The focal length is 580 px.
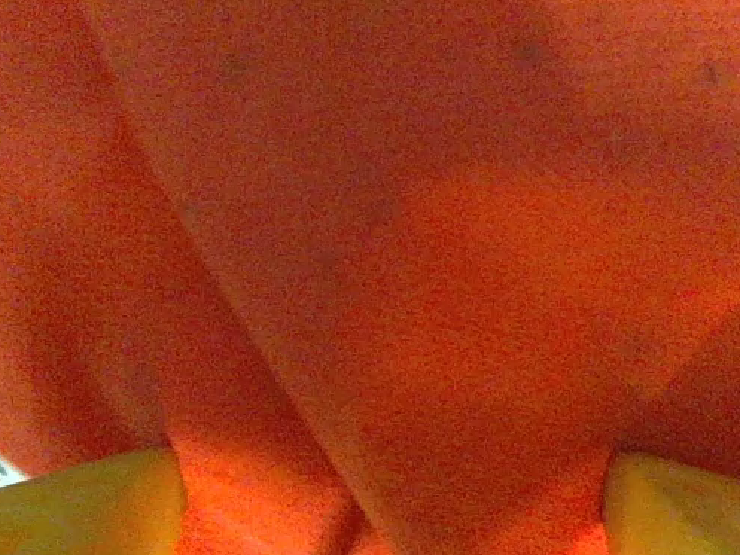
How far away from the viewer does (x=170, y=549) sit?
0.091m

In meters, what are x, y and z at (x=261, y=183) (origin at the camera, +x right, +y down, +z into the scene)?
(-0.016, -0.014, 0.084)

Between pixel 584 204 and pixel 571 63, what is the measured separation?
0.062 feet

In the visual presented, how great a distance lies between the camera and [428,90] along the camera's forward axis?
7.8 centimetres

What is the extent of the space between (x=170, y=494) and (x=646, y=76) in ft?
0.298

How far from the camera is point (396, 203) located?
0.270 ft

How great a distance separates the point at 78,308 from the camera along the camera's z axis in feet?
0.307

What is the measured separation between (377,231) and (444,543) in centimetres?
5.1

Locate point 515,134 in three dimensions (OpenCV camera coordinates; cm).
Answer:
(2.0, -2.0, 7.8)

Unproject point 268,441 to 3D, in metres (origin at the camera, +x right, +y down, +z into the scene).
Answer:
(-0.017, 0.027, 0.096)

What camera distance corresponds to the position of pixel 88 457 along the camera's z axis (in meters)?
0.101

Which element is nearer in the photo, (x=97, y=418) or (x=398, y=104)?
(x=398, y=104)

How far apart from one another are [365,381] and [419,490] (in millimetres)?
20

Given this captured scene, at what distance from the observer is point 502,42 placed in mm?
75

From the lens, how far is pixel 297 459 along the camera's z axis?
9.7cm

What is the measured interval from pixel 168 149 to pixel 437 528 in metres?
0.072

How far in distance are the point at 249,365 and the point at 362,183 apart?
3.5 centimetres

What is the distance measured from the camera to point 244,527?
0.332ft

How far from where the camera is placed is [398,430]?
0.090m
